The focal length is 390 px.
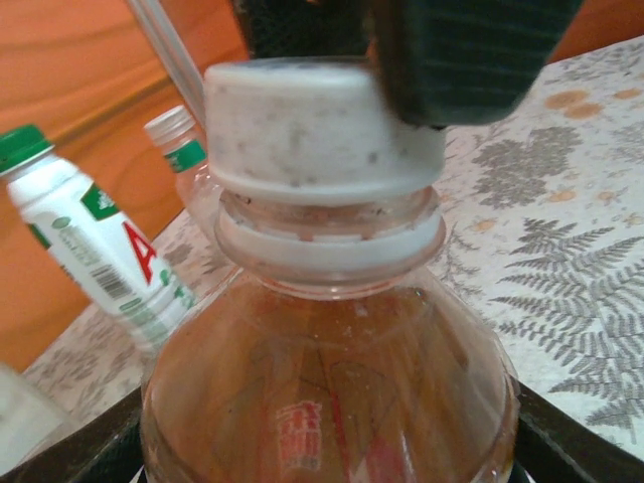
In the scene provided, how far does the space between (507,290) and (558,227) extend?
64mm

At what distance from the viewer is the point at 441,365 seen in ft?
0.22

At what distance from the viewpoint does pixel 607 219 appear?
0.821ft

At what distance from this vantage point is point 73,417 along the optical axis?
0.33m

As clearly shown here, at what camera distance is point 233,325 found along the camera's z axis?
7.2 cm

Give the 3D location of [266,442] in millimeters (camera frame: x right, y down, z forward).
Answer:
(-8, 29, 57)

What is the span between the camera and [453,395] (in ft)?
0.21

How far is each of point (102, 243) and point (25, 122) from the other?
14.13 inches

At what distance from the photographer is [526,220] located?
0.28 m

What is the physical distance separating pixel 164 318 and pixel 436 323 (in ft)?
0.95

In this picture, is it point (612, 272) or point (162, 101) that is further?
point (162, 101)

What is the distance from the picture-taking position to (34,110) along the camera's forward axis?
518mm

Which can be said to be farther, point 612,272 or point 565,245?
point 565,245

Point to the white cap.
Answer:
(302, 131)

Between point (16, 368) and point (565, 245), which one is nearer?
point (565, 245)

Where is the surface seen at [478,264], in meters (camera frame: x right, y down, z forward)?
(0.107, 0.016, 0.269)

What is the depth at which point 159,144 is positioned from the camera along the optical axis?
340 millimetres

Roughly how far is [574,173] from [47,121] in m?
0.63
